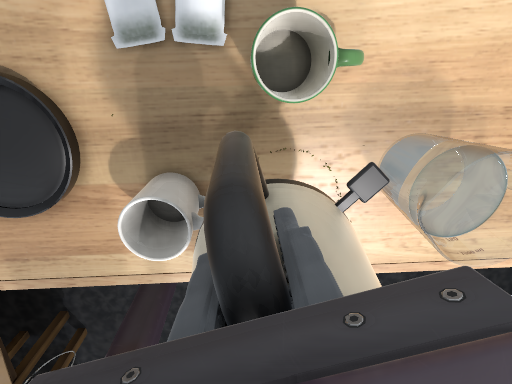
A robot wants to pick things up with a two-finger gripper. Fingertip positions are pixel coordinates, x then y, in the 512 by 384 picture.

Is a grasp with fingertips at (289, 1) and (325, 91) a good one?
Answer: Yes

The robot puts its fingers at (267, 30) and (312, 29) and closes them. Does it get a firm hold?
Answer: No

